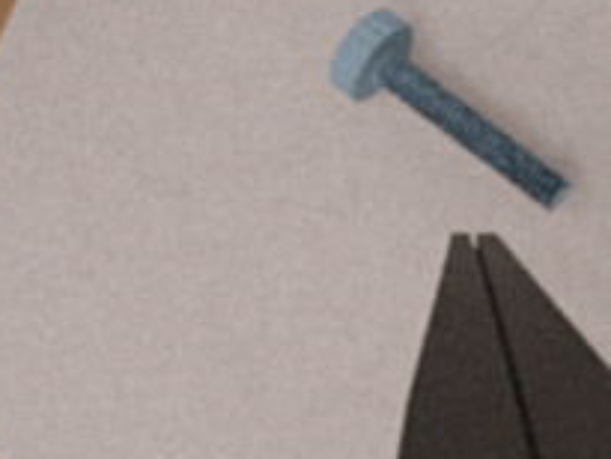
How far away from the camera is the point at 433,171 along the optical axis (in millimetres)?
211

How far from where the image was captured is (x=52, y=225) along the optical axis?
0.275m

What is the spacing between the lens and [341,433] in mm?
232

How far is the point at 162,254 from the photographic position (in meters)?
0.254

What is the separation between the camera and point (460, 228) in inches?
8.22

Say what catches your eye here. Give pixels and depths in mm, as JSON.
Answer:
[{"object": "bolt", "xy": [382, 64], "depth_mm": 197}]
